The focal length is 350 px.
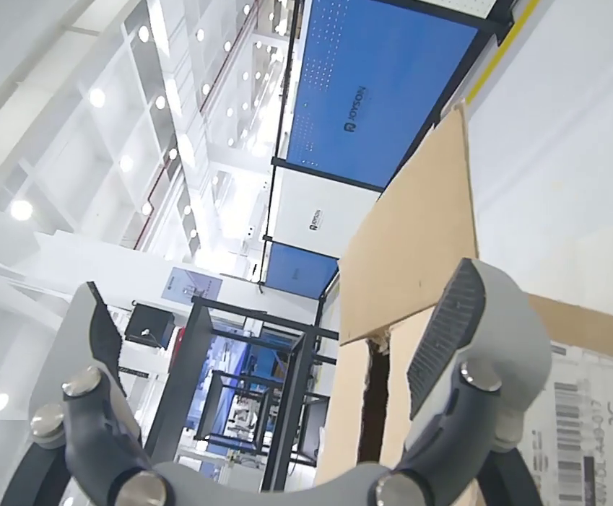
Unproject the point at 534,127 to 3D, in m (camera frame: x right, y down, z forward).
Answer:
(0.957, -0.523, 1.464)

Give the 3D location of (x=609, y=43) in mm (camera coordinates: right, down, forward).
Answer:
(1016, -695, 1111)

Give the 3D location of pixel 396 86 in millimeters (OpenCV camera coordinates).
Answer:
(601, -1128, 2360)

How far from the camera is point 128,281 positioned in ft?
10.889

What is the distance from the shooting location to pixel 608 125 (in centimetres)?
106.8

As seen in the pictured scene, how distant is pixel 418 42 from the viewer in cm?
207.5

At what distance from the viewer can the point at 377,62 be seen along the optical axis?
2.232 metres

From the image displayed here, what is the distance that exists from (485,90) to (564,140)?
889mm

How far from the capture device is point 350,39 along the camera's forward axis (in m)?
2.116

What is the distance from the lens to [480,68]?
2.103 m

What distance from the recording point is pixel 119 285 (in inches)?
130.00

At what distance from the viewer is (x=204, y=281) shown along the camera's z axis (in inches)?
133.69

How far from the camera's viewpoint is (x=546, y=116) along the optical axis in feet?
4.581
